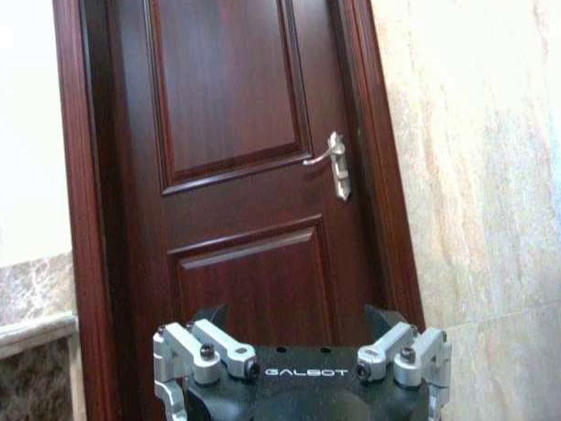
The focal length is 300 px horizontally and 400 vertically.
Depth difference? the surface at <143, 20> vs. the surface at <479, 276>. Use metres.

The depth of the surface at <143, 20> exceeds that of the surface at <479, 276> by 0.219 m.

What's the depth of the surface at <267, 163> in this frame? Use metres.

The surface at <267, 163> is at a depth of 0.867 m.

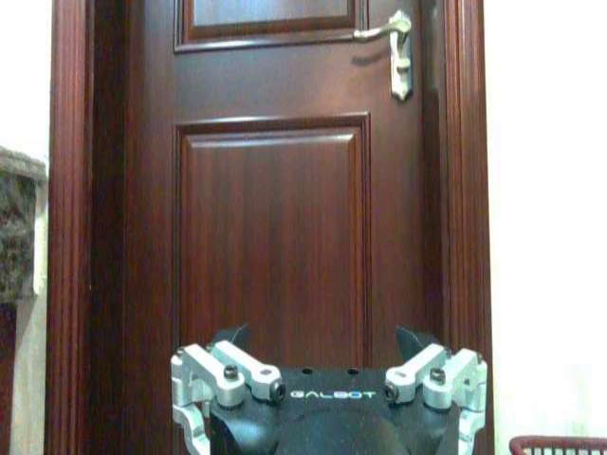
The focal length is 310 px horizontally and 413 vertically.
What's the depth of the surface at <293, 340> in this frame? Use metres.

The surface at <293, 340> is at a depth of 0.680 m.

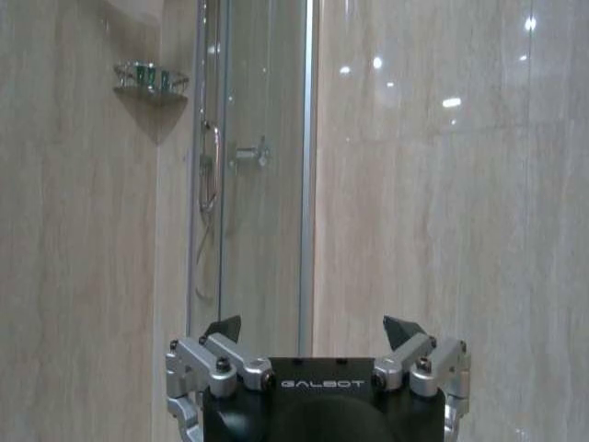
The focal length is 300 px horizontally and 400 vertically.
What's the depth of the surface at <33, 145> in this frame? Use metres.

The surface at <33, 145> is at a depth of 1.061 m.

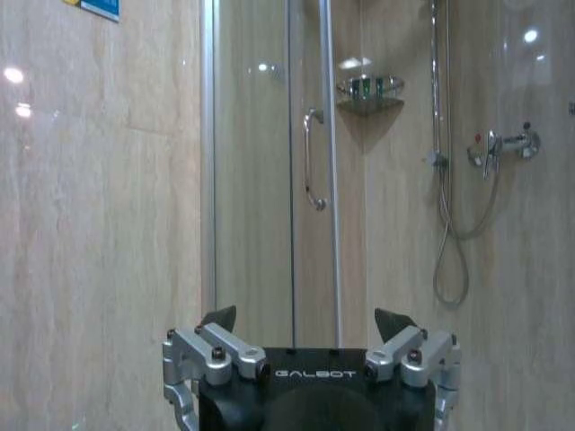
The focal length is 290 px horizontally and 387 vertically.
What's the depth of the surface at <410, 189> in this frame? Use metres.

The surface at <410, 189> is at a depth of 1.288 m.

